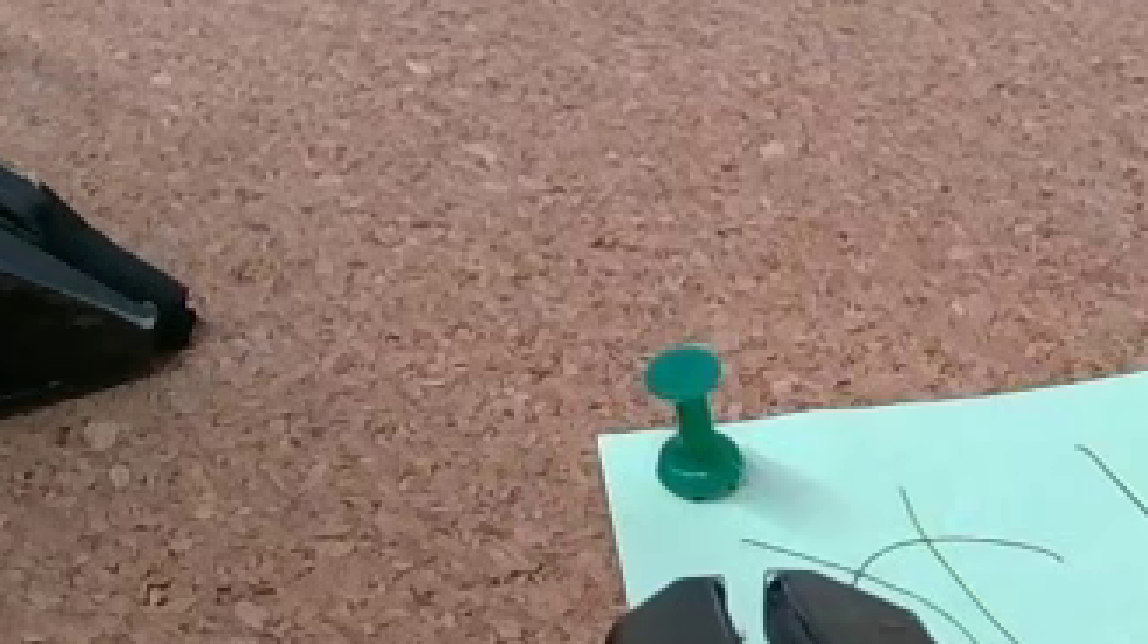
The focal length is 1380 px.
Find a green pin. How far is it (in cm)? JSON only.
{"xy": [701, 463], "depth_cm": 12.7}
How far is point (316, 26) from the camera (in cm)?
20.1
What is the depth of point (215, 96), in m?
0.188
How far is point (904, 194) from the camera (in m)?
0.161
